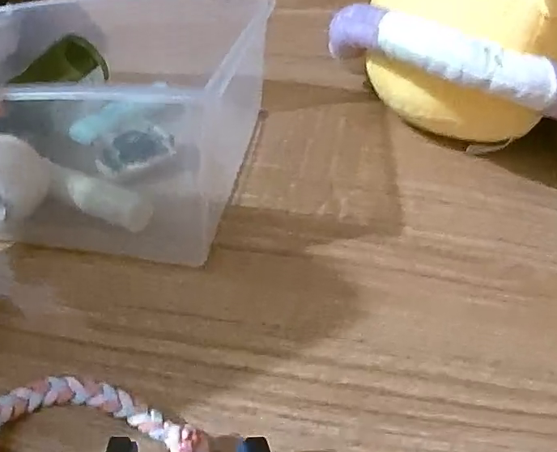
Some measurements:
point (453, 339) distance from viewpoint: 6.7 inches.
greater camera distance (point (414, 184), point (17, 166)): Point (414, 184).
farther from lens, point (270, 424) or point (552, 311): Point (552, 311).
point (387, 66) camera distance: 10.2 inches.
